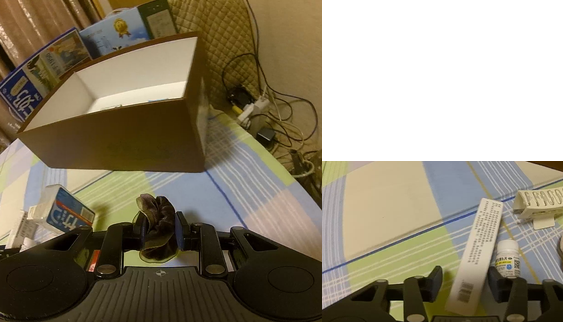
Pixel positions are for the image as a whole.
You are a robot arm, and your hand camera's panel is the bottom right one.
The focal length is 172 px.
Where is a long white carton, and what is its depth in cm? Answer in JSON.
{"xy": [478, 257], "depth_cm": 13.3}
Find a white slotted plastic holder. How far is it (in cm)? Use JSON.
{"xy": [545, 201], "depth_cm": 15.6}
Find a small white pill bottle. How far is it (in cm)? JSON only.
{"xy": [507, 258], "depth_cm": 14.2}
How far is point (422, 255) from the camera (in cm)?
16.5
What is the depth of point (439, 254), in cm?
16.6
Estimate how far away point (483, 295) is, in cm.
14.9
